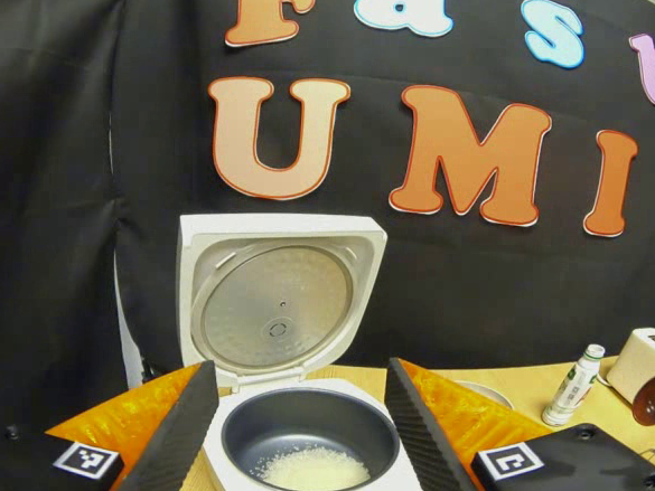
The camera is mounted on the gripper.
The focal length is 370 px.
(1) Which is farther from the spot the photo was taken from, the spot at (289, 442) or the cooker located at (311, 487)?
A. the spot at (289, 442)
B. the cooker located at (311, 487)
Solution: A.
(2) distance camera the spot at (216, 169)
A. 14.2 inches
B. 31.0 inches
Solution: B.
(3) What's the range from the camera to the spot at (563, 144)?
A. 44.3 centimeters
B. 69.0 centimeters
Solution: B.
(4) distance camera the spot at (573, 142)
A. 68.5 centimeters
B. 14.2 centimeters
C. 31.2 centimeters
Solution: A.
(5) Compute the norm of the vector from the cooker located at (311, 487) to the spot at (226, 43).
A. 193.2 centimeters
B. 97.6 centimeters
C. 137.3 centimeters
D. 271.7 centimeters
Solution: B.
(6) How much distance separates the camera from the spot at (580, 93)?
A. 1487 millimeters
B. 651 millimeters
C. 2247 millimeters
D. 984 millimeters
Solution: B.
